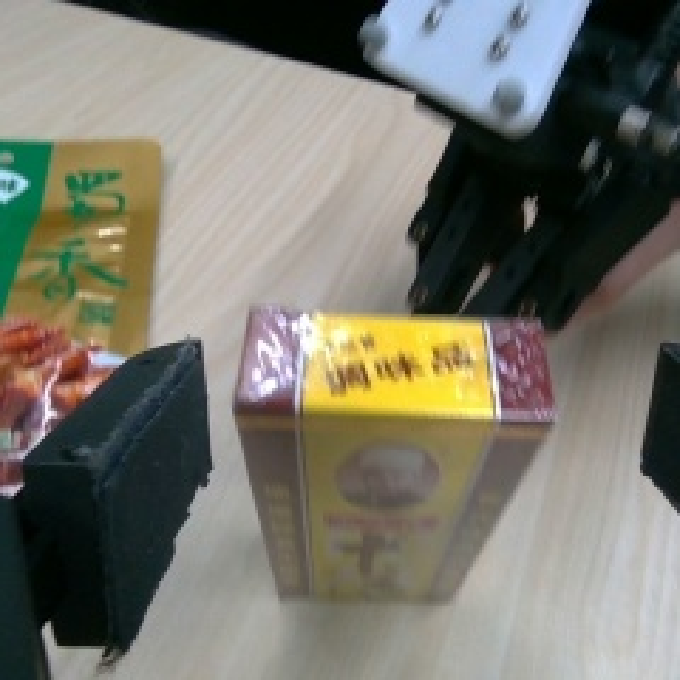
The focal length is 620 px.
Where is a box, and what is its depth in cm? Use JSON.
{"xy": [392, 406], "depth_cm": 11.0}
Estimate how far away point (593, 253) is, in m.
0.18
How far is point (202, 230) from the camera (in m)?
0.31
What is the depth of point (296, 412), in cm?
11.0
